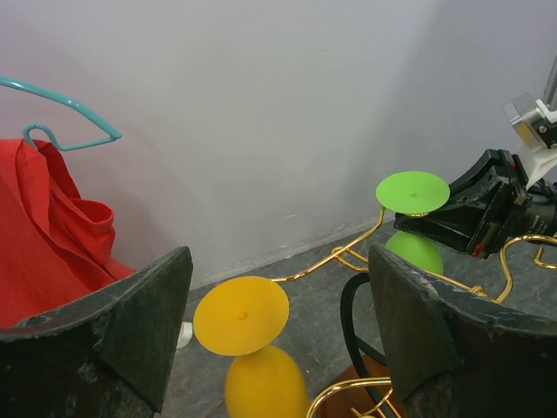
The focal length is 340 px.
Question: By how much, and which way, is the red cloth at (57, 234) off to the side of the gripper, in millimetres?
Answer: Estimate: 224 mm left.

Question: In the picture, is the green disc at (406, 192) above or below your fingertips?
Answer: The green disc at (406, 192) appears above the fingertips in the picture.

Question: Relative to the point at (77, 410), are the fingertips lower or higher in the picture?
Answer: The fingertips are higher in the picture.

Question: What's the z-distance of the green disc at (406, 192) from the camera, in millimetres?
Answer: The green disc at (406, 192) sits about 364 mm away.

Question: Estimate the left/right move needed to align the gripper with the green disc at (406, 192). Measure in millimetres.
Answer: My estimate is 136 mm right.

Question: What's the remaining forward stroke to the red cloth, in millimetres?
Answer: 116 mm from the fingertips.

